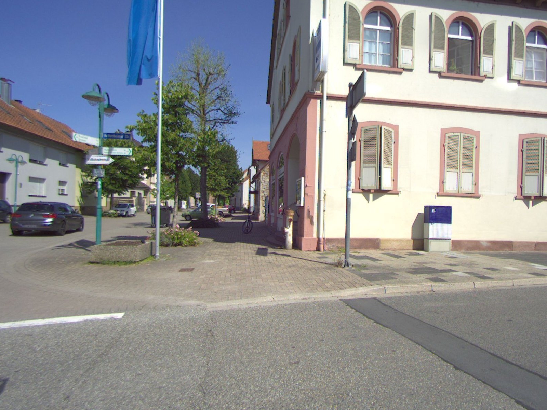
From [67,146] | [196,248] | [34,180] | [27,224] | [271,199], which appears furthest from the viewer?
[67,146]

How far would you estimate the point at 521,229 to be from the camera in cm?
1086

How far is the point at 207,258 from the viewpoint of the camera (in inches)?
319

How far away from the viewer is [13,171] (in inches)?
914

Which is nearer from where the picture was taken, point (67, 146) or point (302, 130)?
point (302, 130)

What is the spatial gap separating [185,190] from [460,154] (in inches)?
2654

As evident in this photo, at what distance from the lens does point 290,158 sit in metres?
14.4

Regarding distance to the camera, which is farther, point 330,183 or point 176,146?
point 176,146

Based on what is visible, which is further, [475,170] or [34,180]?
[34,180]

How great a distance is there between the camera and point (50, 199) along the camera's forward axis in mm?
32909

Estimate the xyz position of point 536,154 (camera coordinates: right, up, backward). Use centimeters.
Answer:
(888, 164, -1082)

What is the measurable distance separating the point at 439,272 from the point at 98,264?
7.12m

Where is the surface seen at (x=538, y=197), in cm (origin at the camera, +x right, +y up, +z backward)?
(906, 24, -1092)

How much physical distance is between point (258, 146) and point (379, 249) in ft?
102

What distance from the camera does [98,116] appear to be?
9.44 metres

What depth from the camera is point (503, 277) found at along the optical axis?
21.4 feet

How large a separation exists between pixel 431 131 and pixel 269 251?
6398mm

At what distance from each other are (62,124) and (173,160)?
3839 cm

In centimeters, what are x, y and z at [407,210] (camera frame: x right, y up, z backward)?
(426, -18, -1042)

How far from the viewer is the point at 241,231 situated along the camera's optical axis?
1633cm

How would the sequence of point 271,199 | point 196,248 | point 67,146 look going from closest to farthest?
point 196,248
point 271,199
point 67,146

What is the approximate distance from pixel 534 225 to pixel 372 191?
5.99 metres

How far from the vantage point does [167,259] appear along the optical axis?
8.03 meters
